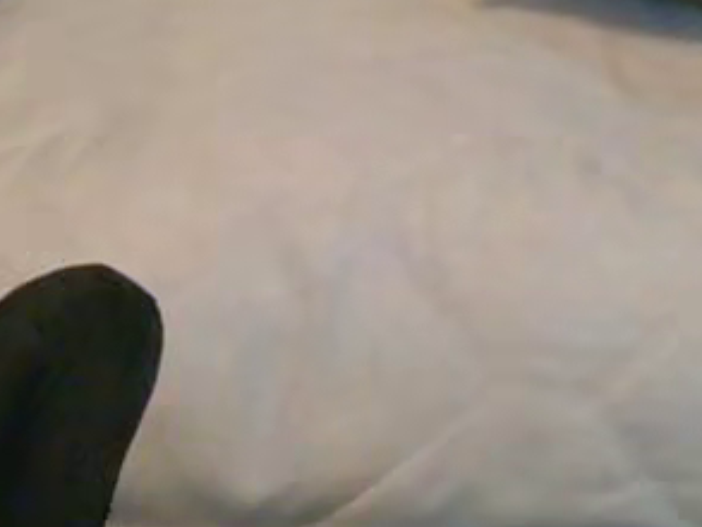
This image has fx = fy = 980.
How far is the spot at pixel (159, 523) from me, looking through this camera?
a) 34 cm
b) 17 cm
c) 67 cm
d) 134 cm
-> a
How far is the spot at pixel (588, 274) from me, looking through this camera?
a) 37 cm
b) 10 cm
c) 24 cm
d) 16 cm
-> a
How far is the spot at pixel (264, 209) from me, looking through this camera?
a) 20 cm
b) 42 cm
c) 9 cm
-> b
How far is the spot at pixel (262, 425) from me, looking through this camera?
a) 35 cm
b) 13 cm
c) 57 cm
d) 21 cm
-> a
How far is the spot at pixel (324, 1) from me, looking through this camera?
a) 57 cm
b) 13 cm
c) 21 cm
d) 35 cm
-> a
How far is the spot at pixel (247, 27) from me, looking through this camera?
a) 33 cm
b) 55 cm
-> b
From where this photo was taken, how far away is the spot at pixel (343, 97)?
a) 15 cm
b) 27 cm
c) 48 cm
-> c
